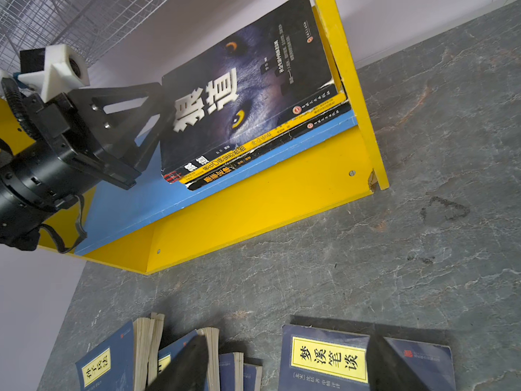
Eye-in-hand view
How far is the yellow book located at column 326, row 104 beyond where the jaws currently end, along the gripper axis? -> roughly 18.2cm
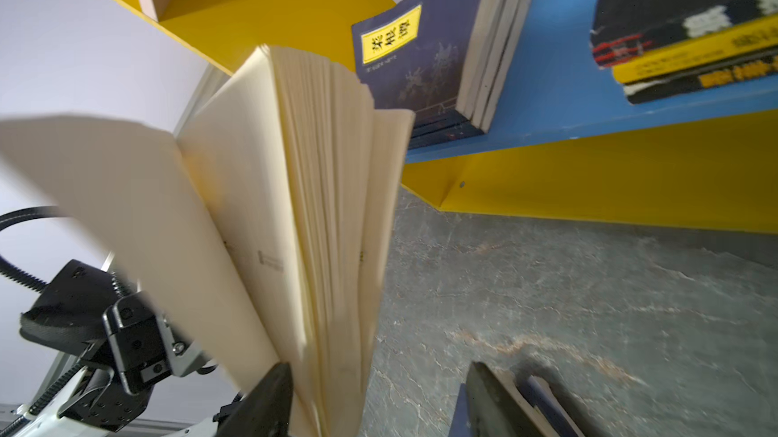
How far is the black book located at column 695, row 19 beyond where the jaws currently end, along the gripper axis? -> roughly 6.8cm
